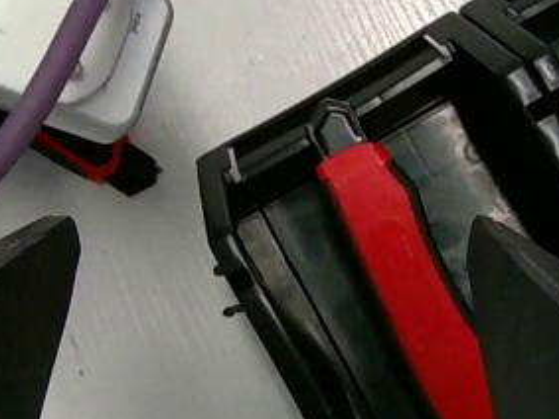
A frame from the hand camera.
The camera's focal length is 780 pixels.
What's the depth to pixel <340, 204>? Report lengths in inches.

11.2 in

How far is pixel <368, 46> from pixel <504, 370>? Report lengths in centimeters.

23.0 cm

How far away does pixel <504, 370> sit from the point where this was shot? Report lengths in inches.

5.0 in

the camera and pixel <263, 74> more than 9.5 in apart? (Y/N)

Y

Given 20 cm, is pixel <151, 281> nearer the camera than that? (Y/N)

N

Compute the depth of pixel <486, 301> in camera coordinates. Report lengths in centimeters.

13.9 cm

